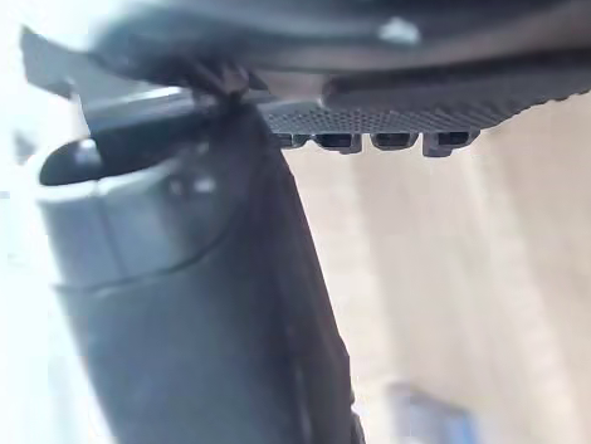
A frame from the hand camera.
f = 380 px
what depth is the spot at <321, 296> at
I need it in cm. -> 6.3 centimeters
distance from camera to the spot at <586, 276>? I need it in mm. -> 323 millimeters
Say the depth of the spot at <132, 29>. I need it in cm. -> 4.4 centimeters
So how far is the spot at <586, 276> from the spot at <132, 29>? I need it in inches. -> 16.1 inches
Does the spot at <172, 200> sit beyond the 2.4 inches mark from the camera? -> No
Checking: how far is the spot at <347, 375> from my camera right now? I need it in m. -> 0.069 meters
